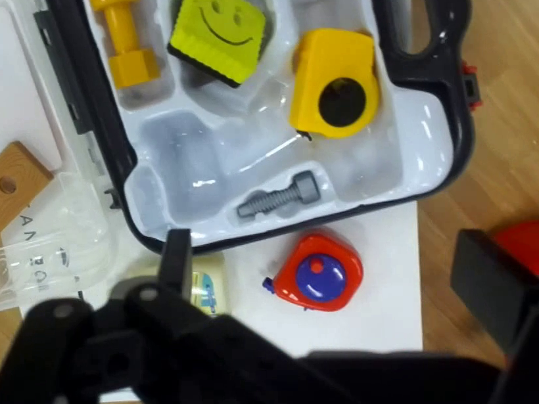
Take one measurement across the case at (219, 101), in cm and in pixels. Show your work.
Real size: about 24.8 cm
Endpoints: (68, 101), (472, 101)
Apparent size = 472 - 68 = 404 px
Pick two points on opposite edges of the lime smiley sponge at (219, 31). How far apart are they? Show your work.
Real size: about 5.1 cm
Endpoints: (179, 10), (259, 53)
Apparent size = sqrt((259 - 179)^2 + (53 - 10)^2) = 91 px
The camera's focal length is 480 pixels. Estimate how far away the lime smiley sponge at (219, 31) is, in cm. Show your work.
Distance from the camera = focal length * real size / apparent size = 480 * 5.1 / 91 = 26.9 cm
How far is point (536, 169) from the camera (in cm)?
44.0
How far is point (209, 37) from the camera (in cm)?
27.6
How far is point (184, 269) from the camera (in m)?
0.13
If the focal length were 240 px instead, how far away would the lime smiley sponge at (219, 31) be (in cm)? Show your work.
Distance from the camera = focal length * real size / apparent size = 240 * 5.1 / 91 = 13.5 cm
